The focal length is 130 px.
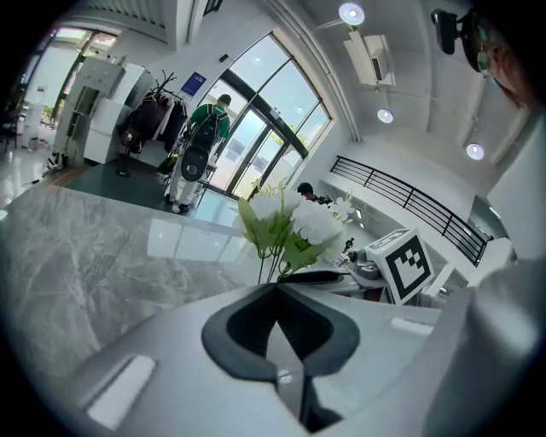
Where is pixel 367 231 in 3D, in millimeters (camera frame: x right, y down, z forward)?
(4100, 510, 5023)

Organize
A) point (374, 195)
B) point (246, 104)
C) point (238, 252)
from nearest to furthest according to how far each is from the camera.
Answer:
point (238, 252), point (246, 104), point (374, 195)

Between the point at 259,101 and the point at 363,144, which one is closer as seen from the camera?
the point at 259,101

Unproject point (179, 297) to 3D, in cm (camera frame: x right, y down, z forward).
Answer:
(-19.3, 15.7, 20.3)

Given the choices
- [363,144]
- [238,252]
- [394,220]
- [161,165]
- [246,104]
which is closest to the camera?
[238,252]

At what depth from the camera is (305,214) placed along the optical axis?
9.8cm

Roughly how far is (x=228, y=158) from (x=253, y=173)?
0.885 m

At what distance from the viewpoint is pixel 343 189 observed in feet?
14.468

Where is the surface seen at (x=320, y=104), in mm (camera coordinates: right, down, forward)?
(1554, -3986, 3414)

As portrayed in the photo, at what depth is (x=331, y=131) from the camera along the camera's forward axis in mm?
3927

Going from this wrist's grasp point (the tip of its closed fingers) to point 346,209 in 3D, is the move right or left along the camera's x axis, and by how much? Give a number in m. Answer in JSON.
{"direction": "right", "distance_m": 0.078}

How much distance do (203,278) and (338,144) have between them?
230.69 inches

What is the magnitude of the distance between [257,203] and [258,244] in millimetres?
55

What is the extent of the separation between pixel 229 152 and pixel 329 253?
3.629 metres

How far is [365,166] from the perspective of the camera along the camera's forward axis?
4.002m

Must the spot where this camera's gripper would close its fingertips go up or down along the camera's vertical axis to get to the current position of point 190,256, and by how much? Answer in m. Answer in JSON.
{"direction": "down", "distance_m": 0.047}

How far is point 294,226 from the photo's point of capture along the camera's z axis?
10.0 centimetres

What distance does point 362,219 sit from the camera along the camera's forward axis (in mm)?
5421

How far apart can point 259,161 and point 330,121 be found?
3.214m

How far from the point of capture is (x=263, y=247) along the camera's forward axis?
0.146 meters

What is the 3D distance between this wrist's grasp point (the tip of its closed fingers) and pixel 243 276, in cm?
31.4

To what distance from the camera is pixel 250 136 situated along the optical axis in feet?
9.989

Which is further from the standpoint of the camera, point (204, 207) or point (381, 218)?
point (381, 218)

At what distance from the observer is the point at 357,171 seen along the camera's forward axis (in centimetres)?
419.8

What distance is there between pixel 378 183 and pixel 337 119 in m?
2.714

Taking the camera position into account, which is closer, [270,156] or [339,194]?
[270,156]

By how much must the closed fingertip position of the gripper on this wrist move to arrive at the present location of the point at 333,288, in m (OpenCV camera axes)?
(0.058, 0.024, 0.018)
